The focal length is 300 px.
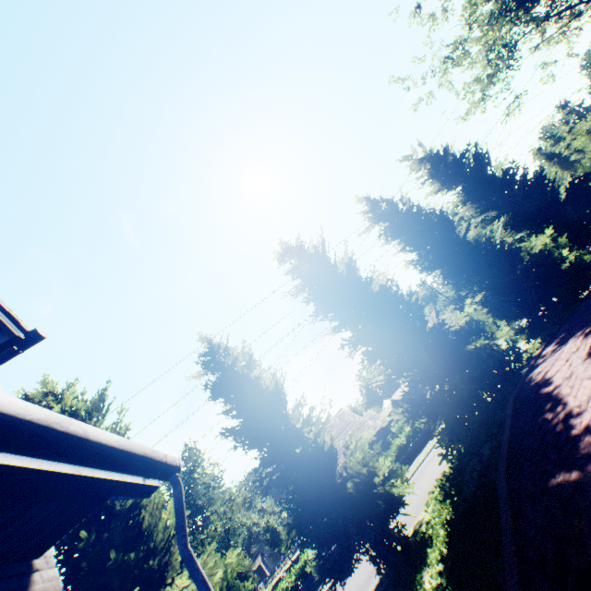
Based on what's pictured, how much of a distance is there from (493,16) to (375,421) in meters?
35.0

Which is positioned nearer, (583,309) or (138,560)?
(138,560)

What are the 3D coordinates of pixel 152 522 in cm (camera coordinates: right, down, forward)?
(-399, 634, 827)

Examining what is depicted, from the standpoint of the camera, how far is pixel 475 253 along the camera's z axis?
1301 centimetres

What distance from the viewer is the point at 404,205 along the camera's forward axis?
1493 centimetres

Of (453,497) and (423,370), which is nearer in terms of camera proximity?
(453,497)

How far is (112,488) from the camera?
2615 millimetres

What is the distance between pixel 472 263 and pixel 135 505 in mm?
14541

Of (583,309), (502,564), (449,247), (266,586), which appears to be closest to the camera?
(502,564)

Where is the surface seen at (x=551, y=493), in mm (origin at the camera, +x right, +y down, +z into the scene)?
(2873, 2220, 3312)

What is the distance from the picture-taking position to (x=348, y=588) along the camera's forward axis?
14227 mm

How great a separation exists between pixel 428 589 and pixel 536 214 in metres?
16.2

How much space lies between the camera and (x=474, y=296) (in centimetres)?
1330

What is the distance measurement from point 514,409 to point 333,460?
4.97 meters

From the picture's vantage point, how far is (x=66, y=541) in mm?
7375

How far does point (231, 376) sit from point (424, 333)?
707 cm

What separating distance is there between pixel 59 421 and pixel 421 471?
22379 mm

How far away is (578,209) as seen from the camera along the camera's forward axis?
13055 mm

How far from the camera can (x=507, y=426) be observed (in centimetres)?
582

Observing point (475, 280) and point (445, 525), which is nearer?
point (445, 525)

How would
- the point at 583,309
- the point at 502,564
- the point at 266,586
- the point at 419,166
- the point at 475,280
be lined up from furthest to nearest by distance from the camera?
the point at 266,586, the point at 419,166, the point at 475,280, the point at 583,309, the point at 502,564

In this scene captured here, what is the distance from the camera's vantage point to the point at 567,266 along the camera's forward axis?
38.3 ft

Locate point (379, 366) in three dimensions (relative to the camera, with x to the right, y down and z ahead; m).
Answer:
(3.28, 2.77, 11.60)
